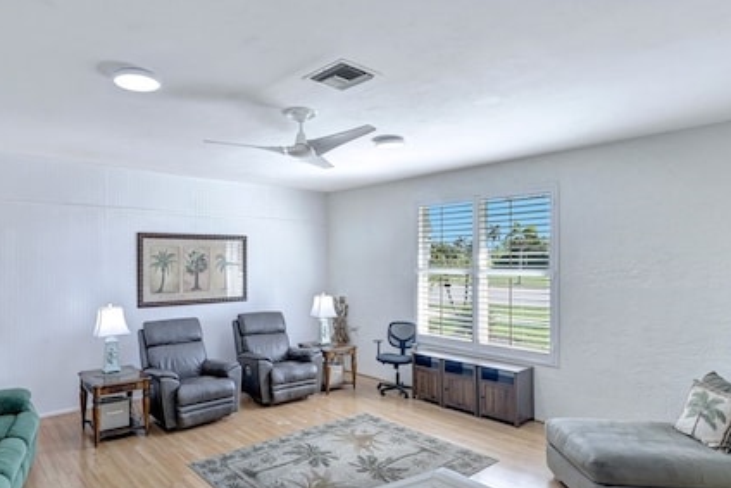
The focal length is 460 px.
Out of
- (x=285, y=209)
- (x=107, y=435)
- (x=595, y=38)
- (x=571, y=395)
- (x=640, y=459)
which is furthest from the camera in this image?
(x=285, y=209)

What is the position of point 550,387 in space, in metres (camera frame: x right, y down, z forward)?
(1.79, 1.44, 4.88)

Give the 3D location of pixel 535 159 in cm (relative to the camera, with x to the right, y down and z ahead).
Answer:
(166, -84, 508)

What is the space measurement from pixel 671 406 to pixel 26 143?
6.01m

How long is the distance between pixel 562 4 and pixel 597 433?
2727 mm

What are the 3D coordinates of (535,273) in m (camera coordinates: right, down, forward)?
(1.68, 0.32, 5.05)

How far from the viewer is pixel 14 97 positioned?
2.72 metres

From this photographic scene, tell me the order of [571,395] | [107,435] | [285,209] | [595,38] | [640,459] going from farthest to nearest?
[285,209], [571,395], [107,435], [640,459], [595,38]

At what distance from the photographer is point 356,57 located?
8.24ft

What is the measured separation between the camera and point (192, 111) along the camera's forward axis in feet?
10.3

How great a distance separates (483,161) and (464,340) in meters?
2.04

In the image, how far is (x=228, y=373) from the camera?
4.69 metres

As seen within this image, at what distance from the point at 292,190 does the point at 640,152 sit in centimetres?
409

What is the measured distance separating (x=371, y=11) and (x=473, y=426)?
4000mm

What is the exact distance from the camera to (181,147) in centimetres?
408

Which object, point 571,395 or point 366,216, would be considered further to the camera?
point 366,216

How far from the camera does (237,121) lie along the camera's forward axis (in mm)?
3416

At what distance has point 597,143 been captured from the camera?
15.2 feet

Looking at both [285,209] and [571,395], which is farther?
[285,209]

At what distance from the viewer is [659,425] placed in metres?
3.63

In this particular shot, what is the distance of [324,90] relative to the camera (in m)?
2.92

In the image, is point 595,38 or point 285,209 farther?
point 285,209

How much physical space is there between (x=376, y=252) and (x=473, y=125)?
9.76 ft
